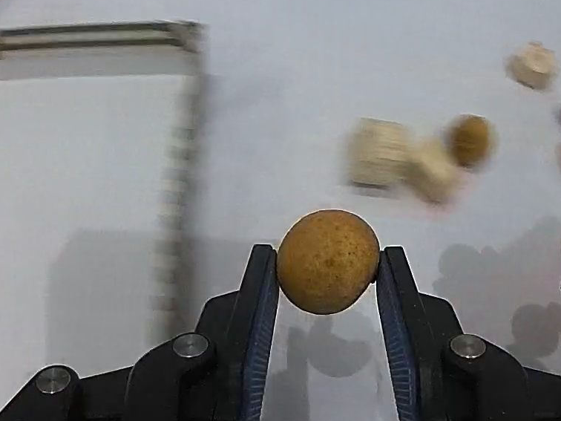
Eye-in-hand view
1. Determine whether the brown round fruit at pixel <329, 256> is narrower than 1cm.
no
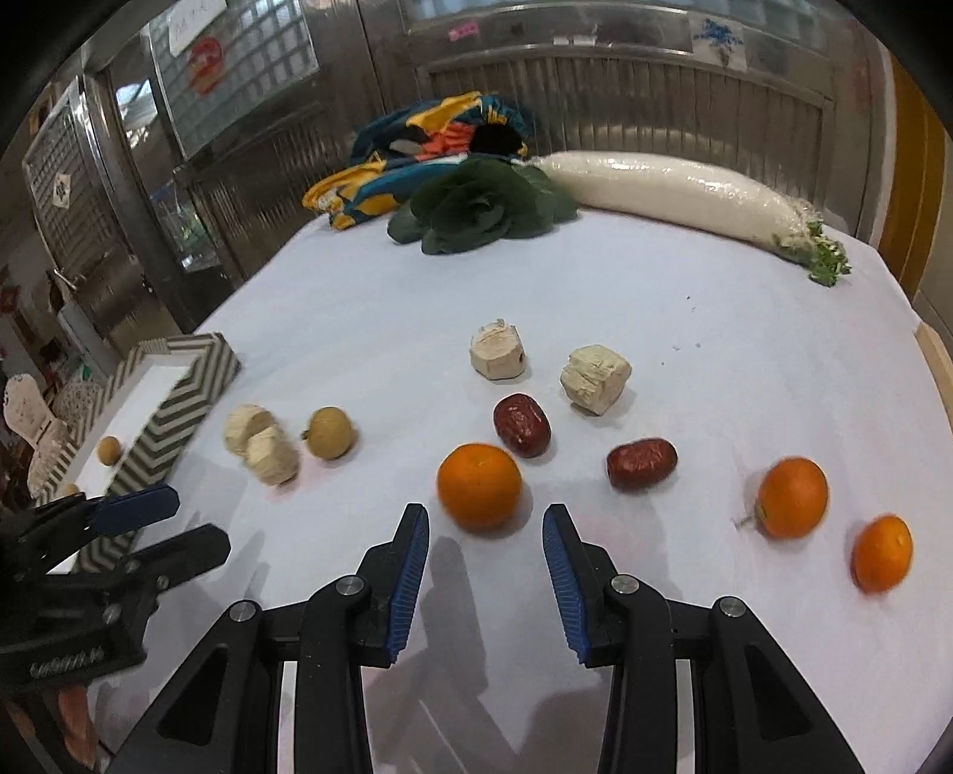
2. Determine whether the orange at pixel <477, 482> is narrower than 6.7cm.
yes
